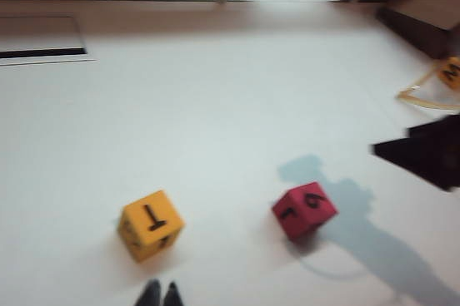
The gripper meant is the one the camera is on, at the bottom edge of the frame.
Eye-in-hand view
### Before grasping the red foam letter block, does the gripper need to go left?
no

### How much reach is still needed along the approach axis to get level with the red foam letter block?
31.2 centimeters

